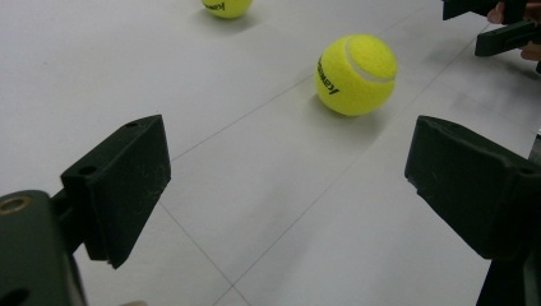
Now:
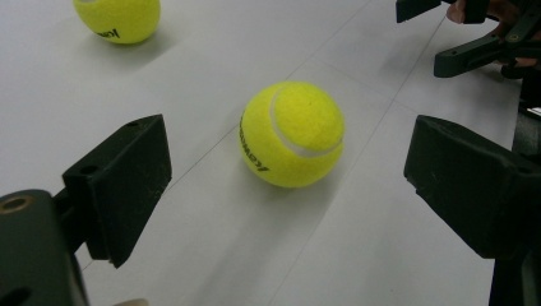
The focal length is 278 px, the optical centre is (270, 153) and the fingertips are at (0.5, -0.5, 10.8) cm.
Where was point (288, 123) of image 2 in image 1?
[358, 54]
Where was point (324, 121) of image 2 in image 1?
[384, 58]
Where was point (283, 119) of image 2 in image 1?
[355, 52]
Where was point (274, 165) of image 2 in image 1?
[344, 86]
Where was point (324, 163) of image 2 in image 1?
[381, 90]
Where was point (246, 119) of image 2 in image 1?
[325, 56]
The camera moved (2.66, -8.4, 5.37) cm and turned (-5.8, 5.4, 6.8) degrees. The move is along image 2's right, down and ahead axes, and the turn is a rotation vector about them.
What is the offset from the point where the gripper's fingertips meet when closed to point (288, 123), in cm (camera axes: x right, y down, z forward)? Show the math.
Match in image 1: (358, 54)
Lens distortion: small
Without the rotation = (358, 54) rotated by (5.8, -5.4, -6.8) degrees = (319, 15)
Disparity in y = 15 - 123 = -108 px
Pixels from centre = 15 - 153 = -138 px
Depth = (focal length × move down - pixels from centre × move ahead) / disparity = (278 × (-8.4) - (-138) × 5.37) / (-108) = (-2335.2 - (-741.06)) / (-108) = -1594.14 / (-108) = 14.8 cm
Right of the camera = (x - centre x) × depth / focal length = (288 - 270) × 14.8 / 278 = 1.0 cm
Down from the camera = (y - centre y) × depth / focal length = (123 - 153) × 14.8 / 278 = -1.6 cm
Offset = (right, down, depth) - fingertips = (1.0, -1.6, 14.8) - (0.5, -0.5, 10.8) = (0.5, -1.1, 4.0) cm
Between the fingers? no
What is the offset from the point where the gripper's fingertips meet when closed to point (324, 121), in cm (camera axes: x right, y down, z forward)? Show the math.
Match in image 1: (384, 58)
Lens distortion: small
Without the rotation = (384, 58) rotated by (5.8, -5.4, -6.8) degrees = (345, 17)
Disparity in y = 17 - 121 = -104 px
Pixels from centre = 17 - 153 = -136 px
Depth = (focal length × move down - pixels from centre × move ahead) / disparity = (278 × (-8.4) - (-136) × 5.37) / (-104) = (-2335.2 - (-730.32)) / (-104) = -1604.88 / (-104) = 15.4 cm
Right of the camera = (x - centre x) × depth / focal length = (324 - 270) × 15.4 / 278 = 3.0 cm
Down from the camera = (y - centre y) × depth / focal length = (121 - 153) × 15.4 / 278 = -1.8 cm
Offset = (right, down, depth) - fingertips = (3.0, -1.8, 15.4) - (0.5, -0.5, 10.8) = (2.5, -1.3, 4.6) cm
Between the fingers? no
